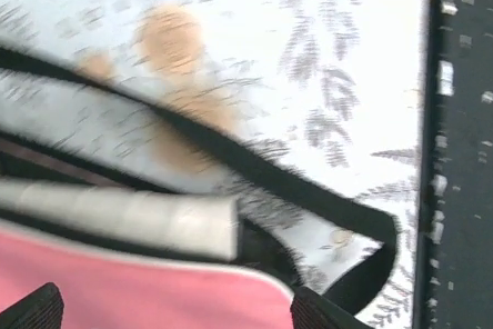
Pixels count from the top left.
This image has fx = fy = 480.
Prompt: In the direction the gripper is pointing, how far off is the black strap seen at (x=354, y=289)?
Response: 4.8 cm.

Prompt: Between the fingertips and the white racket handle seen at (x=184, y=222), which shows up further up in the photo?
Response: The white racket handle seen at (x=184, y=222).

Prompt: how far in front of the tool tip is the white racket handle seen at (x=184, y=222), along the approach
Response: 5.6 cm.

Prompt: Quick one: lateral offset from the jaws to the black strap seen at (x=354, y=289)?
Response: 8.6 cm right.

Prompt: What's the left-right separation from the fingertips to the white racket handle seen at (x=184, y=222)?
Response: 0.2 cm right.

